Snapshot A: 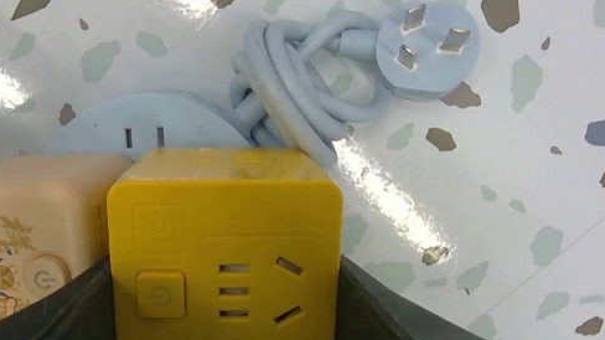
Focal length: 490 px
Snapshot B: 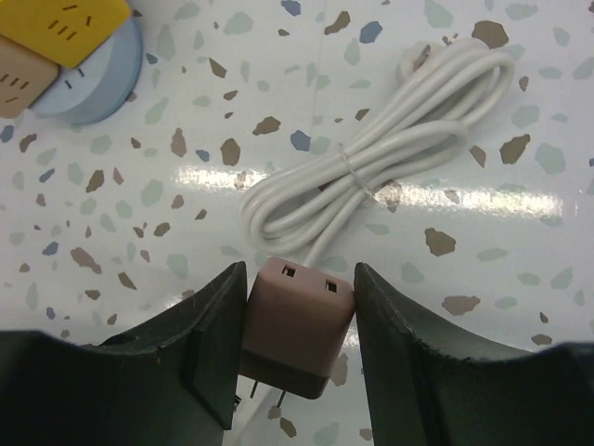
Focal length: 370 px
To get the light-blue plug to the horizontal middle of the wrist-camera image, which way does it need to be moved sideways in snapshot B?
Right.
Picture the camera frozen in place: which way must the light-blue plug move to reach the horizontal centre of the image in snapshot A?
Left.
